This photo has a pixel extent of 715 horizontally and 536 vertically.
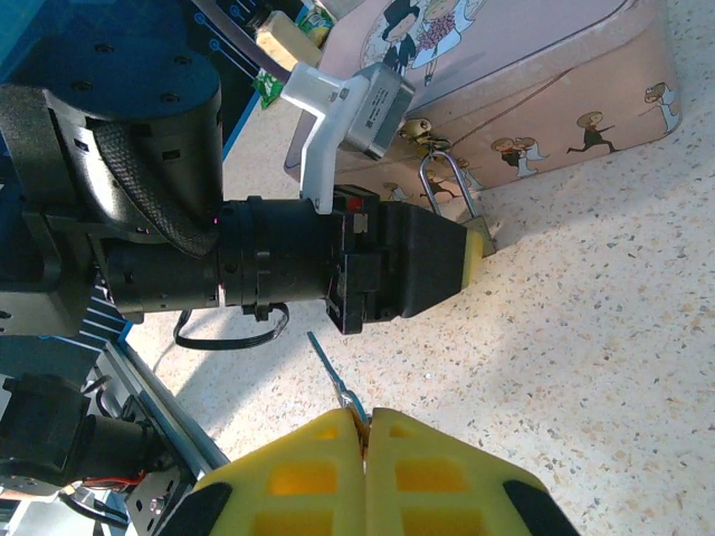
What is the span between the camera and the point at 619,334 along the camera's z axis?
20.7cm

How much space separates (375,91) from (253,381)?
27.6 centimetres

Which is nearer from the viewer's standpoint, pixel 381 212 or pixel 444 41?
pixel 381 212

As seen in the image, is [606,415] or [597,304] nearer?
[606,415]

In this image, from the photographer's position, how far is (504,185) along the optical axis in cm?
29.5

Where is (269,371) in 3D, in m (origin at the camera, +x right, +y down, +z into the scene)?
(-0.077, 0.085, 0.378)

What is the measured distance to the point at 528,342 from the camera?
235 millimetres

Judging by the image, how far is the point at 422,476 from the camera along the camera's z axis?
0.07m

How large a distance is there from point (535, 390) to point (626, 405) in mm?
41

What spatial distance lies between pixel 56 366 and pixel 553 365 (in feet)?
2.39

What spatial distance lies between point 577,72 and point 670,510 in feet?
0.63

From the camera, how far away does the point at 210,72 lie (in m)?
0.16

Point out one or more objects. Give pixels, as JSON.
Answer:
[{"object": "key", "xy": [332, 371]}]

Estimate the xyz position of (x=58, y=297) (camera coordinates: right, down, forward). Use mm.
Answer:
(-124, 10, 179)

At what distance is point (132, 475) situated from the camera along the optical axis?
41.9 cm

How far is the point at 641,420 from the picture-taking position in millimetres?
186

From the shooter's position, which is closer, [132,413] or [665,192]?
[665,192]

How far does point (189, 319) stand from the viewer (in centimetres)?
53.4
